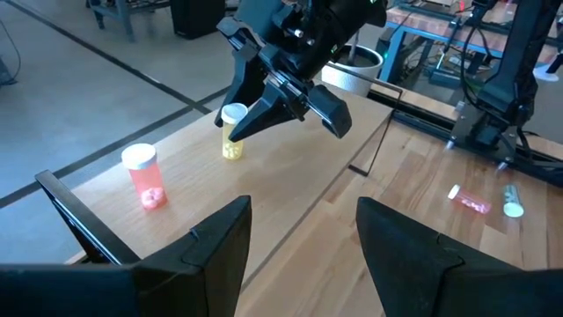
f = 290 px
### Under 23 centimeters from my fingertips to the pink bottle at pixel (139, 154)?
yes

